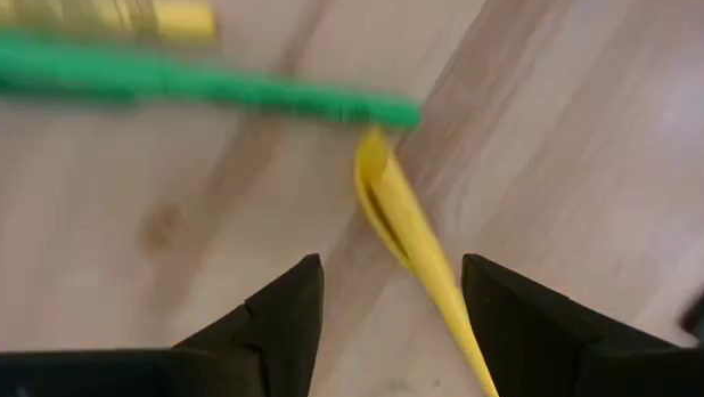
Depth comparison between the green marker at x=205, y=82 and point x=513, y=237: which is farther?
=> Probably point x=513, y=237.
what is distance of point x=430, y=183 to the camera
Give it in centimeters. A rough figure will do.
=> Around 13 centimeters.
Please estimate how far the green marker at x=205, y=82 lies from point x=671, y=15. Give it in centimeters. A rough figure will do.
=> I get 16 centimeters.
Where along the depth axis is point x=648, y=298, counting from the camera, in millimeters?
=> It's roughly 168 millimeters from the lens.
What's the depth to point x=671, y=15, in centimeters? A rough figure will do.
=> It's about 13 centimeters away.
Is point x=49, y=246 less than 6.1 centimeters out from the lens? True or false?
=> false
